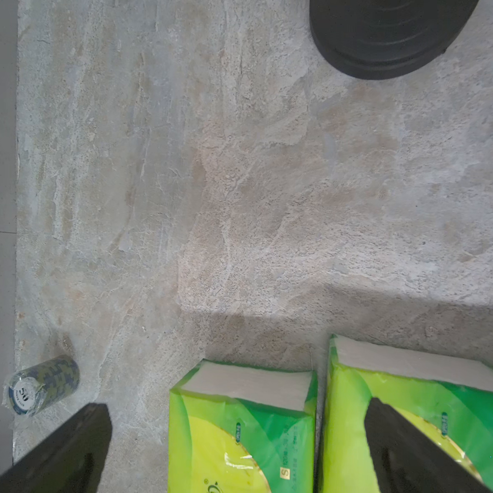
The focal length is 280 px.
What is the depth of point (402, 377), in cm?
15.0
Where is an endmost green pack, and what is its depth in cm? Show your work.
Pixel: (243, 412)
Edge pixels: (169, 425), (314, 429)
Size in the image = √((314 − 169)² + (429 − 425)²) = 145 px
True size ≈ 9.1 cm
Depth = focal length × true size / size in the image = 280 × 9.1 / 145 = 17.6 cm
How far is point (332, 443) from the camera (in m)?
0.158
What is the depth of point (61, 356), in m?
0.289
